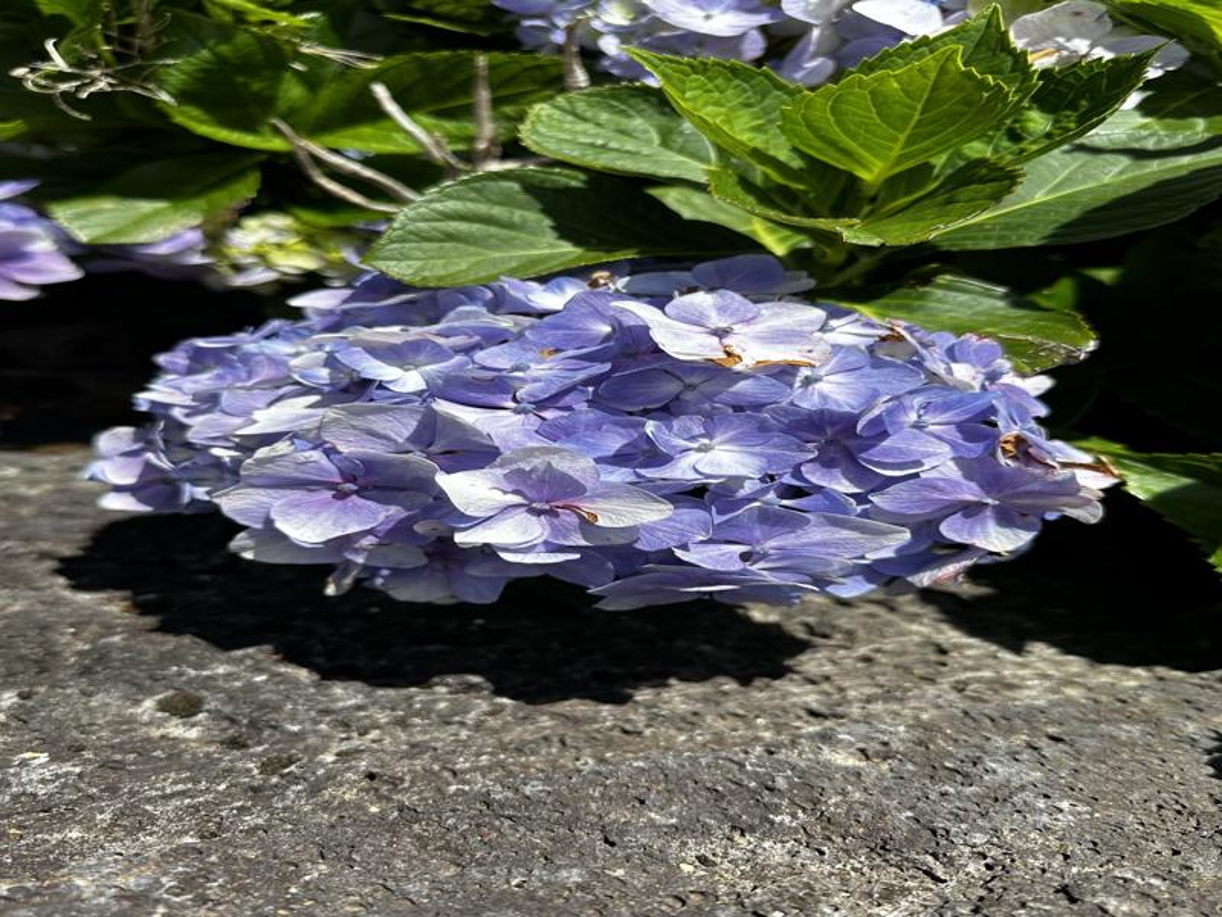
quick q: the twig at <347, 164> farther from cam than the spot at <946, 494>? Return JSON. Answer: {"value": true}
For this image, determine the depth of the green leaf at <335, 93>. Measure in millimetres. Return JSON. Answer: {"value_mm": 499}
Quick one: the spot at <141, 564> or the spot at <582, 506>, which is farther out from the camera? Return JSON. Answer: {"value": "spot at <141, 564>"}
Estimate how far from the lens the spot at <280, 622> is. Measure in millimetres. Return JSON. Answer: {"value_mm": 415}
